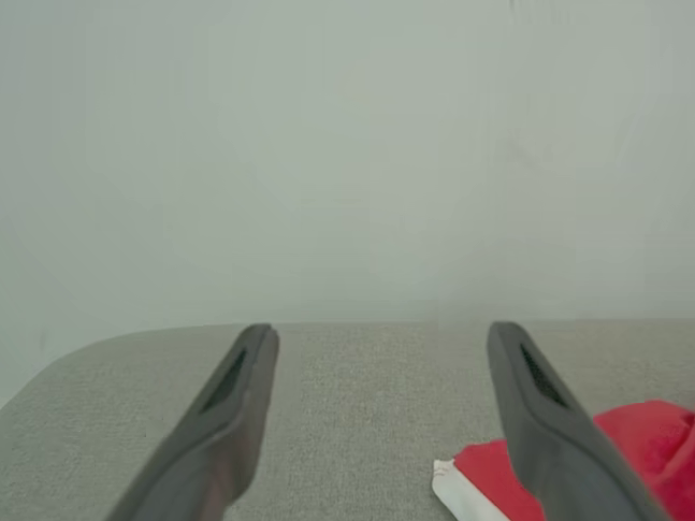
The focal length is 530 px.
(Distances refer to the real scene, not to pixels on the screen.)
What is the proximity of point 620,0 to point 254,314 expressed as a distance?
0.552 meters

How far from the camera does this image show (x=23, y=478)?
300 mm

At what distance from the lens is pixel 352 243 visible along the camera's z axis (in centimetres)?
65.3

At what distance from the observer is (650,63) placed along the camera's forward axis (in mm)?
553

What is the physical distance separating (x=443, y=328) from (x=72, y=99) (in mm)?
476

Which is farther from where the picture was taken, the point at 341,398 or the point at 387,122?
the point at 387,122

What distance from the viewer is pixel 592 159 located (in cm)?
59.9

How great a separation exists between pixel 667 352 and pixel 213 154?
48.8 centimetres

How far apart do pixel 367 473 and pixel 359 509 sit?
22mm

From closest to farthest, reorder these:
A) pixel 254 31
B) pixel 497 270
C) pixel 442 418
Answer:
pixel 442 418 → pixel 254 31 → pixel 497 270

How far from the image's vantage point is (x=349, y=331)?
414 mm

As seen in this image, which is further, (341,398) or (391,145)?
(391,145)

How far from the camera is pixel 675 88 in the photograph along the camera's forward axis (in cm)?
56.3

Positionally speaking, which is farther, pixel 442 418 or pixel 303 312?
pixel 303 312

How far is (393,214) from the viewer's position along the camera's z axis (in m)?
0.635

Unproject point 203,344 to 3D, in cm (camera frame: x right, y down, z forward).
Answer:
(-11.3, 6.7, 42.1)

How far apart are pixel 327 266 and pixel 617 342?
36.8cm

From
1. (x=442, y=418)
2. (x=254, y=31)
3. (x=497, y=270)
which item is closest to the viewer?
(x=442, y=418)

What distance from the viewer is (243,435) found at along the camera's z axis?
0.082 meters

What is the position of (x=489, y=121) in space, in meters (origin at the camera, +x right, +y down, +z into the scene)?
(0.157, -0.153, 0.585)

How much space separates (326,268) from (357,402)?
35.6 cm

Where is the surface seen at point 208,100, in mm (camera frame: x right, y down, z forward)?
(-151, -174, 586)

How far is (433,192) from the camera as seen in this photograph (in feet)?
2.039
